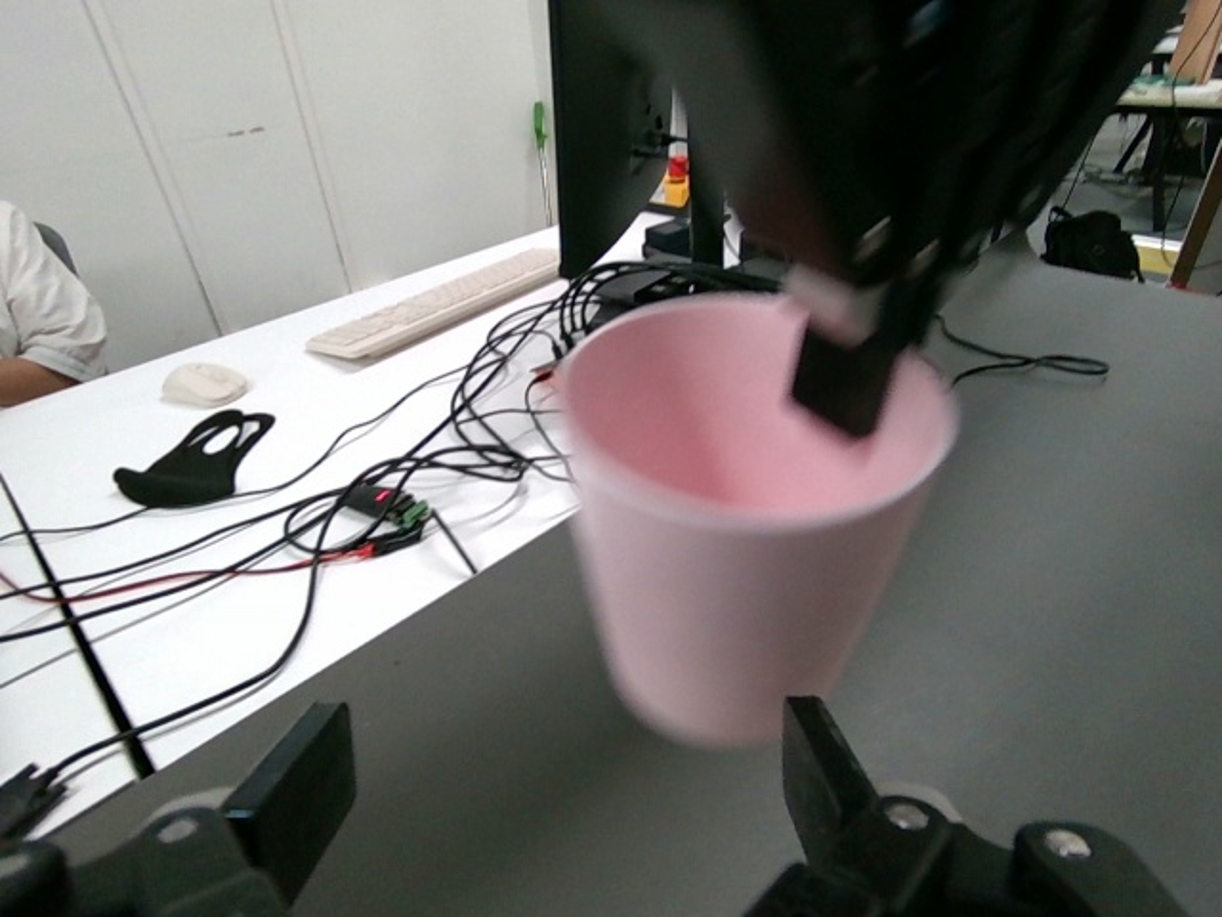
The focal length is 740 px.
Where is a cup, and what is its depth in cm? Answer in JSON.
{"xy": [743, 526], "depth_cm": 16.6}
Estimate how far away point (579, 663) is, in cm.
50.0
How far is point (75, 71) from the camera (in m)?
1.618
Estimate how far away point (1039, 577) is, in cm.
53.5
